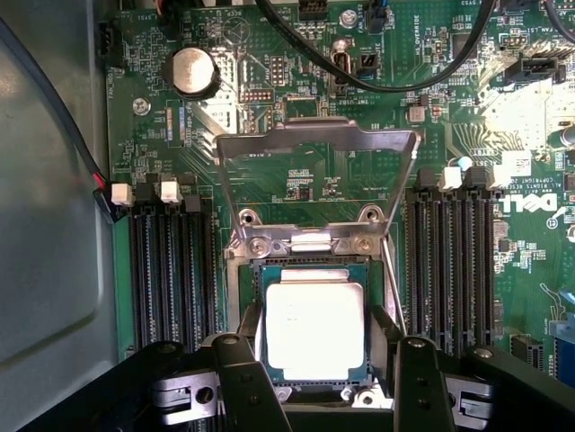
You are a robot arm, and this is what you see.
Point <20, 254> is farther from the camera than point <410, 371> by 2.2 centimeters.
From where the picture was taken, point <460, 308> is about 15.8 centimeters away.
In the depth comparison of point <51, 51> and point <134, 239>, the closer one is point <51, 51>.
Measured in 3D, the distance from point <134, 239> to point <410, 371> is 12.5 centimeters.
Point <291, 65> appears at a camera distance of 15.9 centimeters.
Point <303, 399> appears at a camera distance of 15.9 centimeters.
